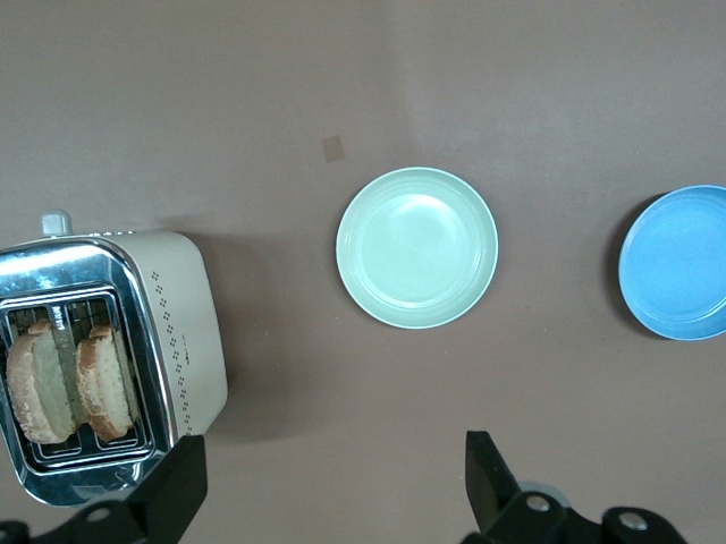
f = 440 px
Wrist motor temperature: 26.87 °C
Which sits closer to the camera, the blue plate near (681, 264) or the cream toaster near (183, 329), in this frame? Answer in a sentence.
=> The cream toaster is in front.
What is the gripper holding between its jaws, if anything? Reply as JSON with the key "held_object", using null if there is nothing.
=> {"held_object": null}
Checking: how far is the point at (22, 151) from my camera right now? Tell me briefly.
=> About 53.6 centimetres from the camera.
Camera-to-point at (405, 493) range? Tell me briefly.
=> About 61.1 centimetres from the camera.
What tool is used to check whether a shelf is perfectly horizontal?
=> A spirit level
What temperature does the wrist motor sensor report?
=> The wrist motor sensor reports 26.87 °C.
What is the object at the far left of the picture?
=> It is a cream and chrome toaster with bread in it.
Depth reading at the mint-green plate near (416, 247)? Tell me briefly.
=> Maybe 55.7 centimetres.
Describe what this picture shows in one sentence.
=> A robot's black gripper jaws are open above a plain surface with a toaster holding two slices of bread, a mint-green plate and a blue plate.
